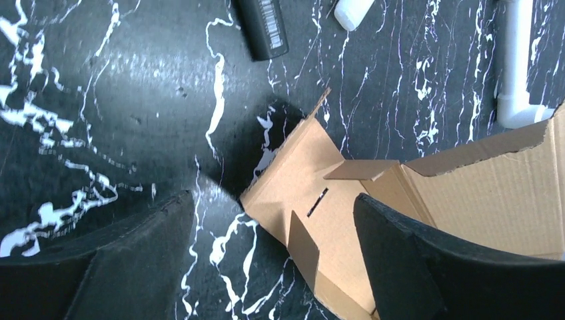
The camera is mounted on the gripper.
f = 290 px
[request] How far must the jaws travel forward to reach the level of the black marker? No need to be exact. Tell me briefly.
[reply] 4 inches along the approach axis.
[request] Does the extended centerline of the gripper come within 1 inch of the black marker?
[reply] no
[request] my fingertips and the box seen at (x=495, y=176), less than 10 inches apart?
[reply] yes
